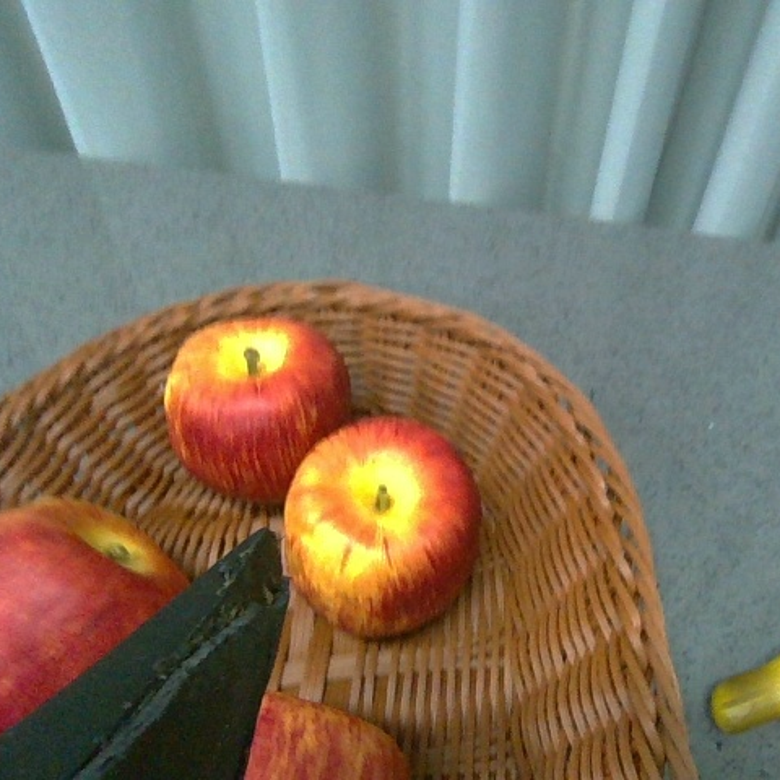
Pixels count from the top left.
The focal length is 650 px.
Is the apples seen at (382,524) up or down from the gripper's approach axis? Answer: down
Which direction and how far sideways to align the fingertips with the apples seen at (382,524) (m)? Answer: 0.04 meters to the left
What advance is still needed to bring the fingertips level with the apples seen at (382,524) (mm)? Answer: roughly 79 millimeters
